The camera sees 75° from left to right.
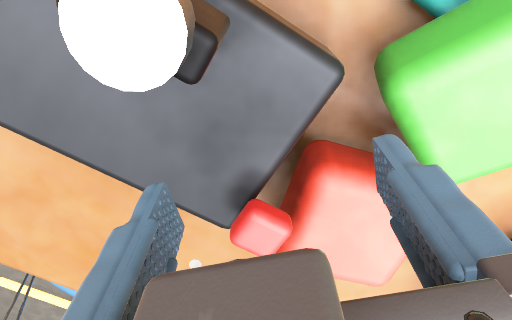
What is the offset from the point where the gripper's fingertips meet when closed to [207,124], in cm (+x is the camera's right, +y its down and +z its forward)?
(-3.4, -3.1, 2.8)

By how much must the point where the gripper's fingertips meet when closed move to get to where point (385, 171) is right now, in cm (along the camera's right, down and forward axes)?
(4.4, -0.7, -2.6)

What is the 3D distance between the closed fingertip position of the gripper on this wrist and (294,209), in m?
0.069

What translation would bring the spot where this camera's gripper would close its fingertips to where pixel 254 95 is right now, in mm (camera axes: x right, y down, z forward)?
(-8, -46, 20)

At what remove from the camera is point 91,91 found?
17.7 cm

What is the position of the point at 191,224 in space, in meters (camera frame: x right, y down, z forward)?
(-0.054, 0.054, 0.284)

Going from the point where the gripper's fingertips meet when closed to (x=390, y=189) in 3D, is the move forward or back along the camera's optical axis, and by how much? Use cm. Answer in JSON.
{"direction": "back", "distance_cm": 2.7}

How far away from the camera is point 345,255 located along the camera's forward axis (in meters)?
0.225

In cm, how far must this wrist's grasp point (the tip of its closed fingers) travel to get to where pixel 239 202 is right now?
5.8

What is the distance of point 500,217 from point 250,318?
0.310 metres

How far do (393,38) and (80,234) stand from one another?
0.287 metres

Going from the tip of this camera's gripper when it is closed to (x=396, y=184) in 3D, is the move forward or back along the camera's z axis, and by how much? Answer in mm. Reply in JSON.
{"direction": "back", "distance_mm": 43}

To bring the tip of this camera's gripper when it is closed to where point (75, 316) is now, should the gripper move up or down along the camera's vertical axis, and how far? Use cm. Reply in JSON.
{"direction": "down", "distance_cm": 3.3}

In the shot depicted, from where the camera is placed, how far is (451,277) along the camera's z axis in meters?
0.083

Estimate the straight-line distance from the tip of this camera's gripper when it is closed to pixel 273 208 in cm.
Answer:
4.0

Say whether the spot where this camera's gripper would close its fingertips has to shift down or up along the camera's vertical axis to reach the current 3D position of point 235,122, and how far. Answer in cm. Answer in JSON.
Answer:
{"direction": "up", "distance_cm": 3.2}

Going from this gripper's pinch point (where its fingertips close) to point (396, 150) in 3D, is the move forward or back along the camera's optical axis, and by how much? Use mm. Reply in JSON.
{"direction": "back", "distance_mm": 27}

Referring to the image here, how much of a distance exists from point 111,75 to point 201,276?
7.3 centimetres

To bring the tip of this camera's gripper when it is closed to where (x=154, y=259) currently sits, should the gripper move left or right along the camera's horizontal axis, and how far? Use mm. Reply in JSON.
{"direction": "left", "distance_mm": 46}

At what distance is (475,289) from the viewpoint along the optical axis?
0.211ft
